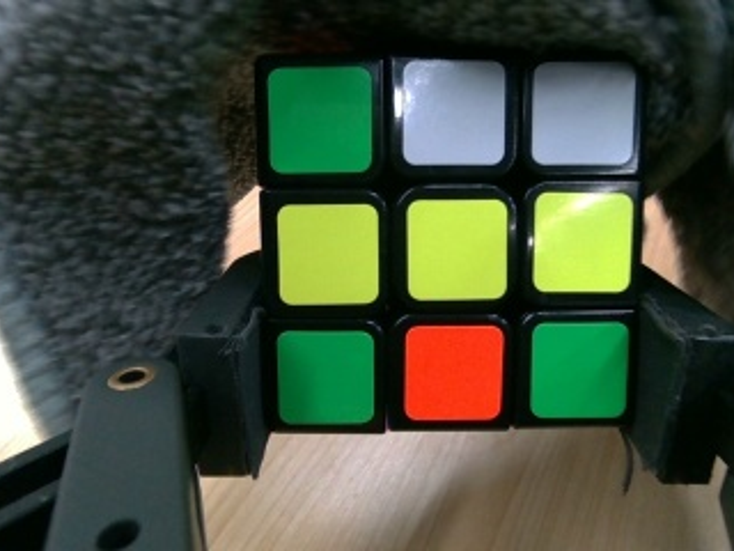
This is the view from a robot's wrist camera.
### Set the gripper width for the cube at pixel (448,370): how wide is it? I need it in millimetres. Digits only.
20

